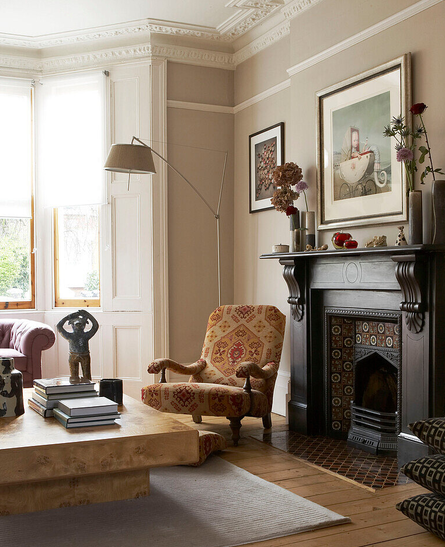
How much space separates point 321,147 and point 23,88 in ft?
10.4

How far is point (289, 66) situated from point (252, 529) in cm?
365

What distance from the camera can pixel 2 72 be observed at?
19.2 feet

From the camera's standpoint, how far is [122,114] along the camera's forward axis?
572 cm

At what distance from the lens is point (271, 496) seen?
306 cm

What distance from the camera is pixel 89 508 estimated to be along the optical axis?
2937 millimetres

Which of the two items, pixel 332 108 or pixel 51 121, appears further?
pixel 51 121

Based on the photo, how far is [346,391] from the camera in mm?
4313

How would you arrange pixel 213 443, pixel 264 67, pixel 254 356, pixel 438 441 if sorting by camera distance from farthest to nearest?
pixel 264 67, pixel 254 356, pixel 213 443, pixel 438 441

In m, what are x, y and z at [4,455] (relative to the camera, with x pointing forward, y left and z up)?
(2.39, 0.83, -0.69)

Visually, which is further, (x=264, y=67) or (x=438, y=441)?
(x=264, y=67)

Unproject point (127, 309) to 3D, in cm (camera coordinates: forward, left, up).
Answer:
(568, 87, -33)

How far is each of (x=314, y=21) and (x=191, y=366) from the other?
268 cm

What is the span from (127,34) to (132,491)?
421cm

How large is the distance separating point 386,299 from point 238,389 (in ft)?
3.79

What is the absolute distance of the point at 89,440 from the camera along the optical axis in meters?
2.52

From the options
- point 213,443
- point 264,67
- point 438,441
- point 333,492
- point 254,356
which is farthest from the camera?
point 264,67

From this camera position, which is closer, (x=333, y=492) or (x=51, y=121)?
(x=333, y=492)

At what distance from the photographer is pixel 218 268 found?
575cm

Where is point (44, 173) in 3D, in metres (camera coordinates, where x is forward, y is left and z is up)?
(5.92, 1.70, 0.96)

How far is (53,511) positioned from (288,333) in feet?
8.38

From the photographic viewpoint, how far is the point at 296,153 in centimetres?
470

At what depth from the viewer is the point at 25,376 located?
16.5ft
